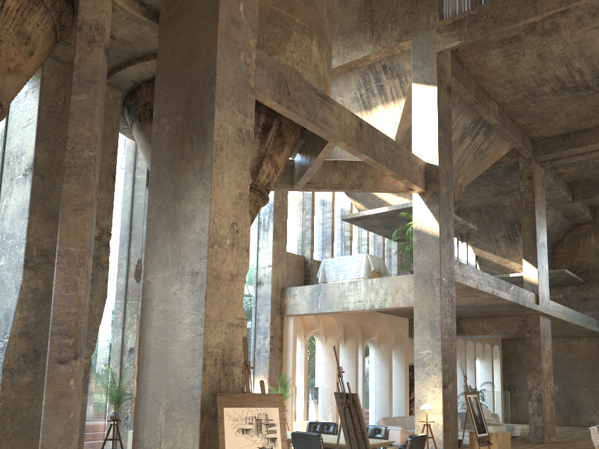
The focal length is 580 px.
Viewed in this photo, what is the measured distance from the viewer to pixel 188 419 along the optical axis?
564cm

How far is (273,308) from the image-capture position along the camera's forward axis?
14472mm

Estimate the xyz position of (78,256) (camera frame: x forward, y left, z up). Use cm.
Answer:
(643, 246, -36)

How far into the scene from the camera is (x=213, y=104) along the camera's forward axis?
644 cm

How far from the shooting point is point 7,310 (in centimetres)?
805

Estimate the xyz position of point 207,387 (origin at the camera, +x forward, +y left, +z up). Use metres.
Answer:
(5.67, 0.93, -1.64)

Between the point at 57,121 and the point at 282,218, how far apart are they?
7.33 m

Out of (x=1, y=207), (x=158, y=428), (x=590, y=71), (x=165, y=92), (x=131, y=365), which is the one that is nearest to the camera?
(x=158, y=428)

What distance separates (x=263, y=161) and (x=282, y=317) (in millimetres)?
5924

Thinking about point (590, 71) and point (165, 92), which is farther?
point (590, 71)

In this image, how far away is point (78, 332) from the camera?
6.22m

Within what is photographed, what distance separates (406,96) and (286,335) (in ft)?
21.6

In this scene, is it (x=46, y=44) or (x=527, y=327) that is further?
(x=527, y=327)

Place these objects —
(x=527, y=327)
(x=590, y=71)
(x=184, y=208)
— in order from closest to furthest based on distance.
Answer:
(x=184, y=208)
(x=590, y=71)
(x=527, y=327)

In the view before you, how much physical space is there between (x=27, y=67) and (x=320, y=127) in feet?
14.1

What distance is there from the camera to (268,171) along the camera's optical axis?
10.1 metres

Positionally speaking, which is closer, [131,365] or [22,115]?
[22,115]

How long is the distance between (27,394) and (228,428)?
4.23 metres

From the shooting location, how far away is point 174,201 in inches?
257

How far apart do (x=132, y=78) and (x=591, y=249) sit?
73.7ft

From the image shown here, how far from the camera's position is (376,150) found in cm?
1091

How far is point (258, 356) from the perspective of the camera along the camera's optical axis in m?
14.3

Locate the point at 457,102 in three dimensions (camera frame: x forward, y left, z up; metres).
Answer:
(15.81, -4.19, 3.22)
